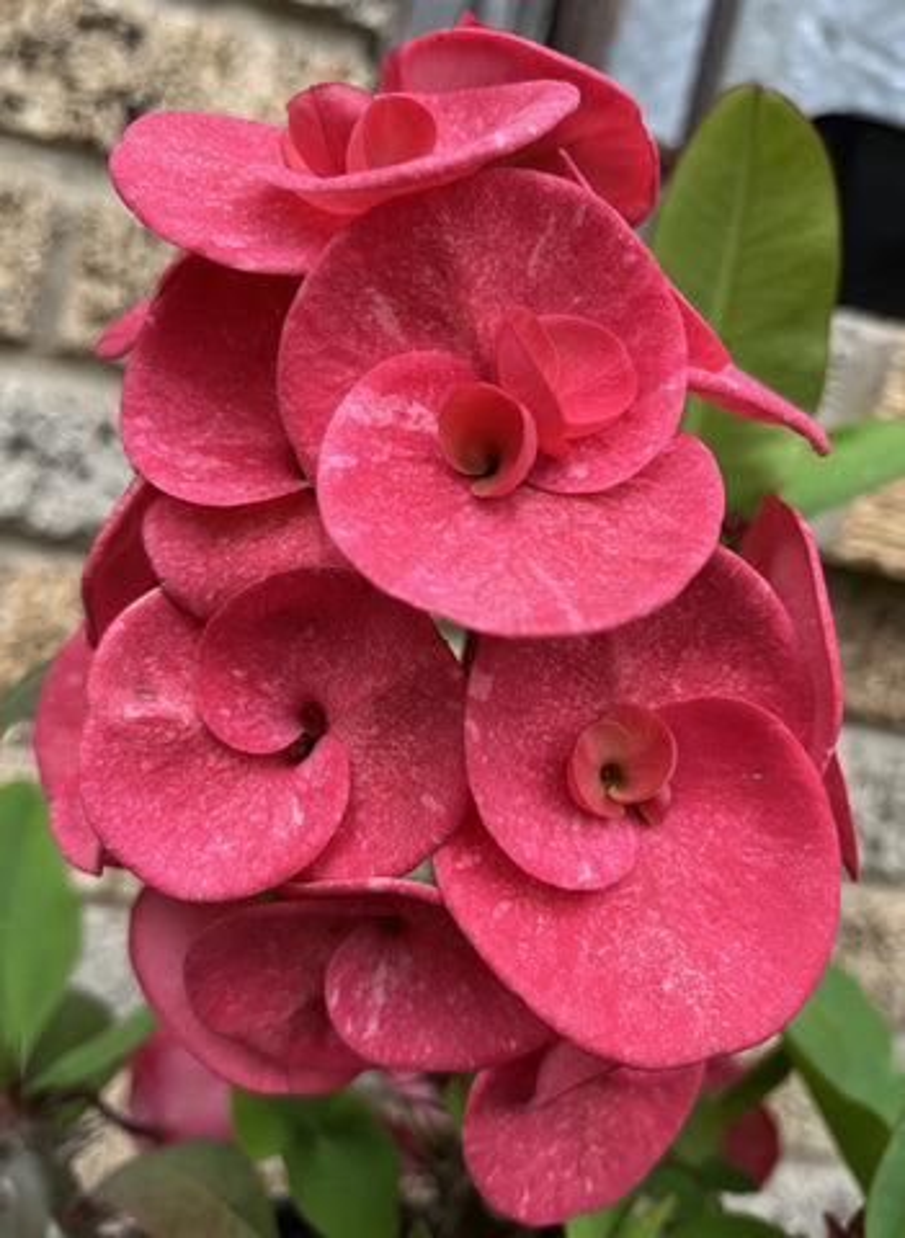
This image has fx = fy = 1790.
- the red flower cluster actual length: 5in
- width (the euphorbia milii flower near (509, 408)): 2in
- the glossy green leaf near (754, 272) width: 1in
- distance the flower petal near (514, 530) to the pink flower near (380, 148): 2in
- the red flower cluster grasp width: 3in
